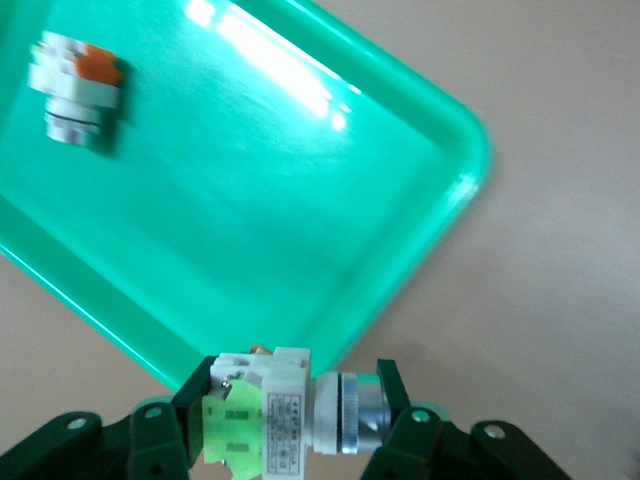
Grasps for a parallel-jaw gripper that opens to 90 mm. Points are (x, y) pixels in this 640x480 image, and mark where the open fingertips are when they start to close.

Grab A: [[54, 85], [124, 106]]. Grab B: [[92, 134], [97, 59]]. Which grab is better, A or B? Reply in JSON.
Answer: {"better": "A", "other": "too_narrow"}

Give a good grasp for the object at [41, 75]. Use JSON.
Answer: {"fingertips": [[81, 152], [96, 35]]}

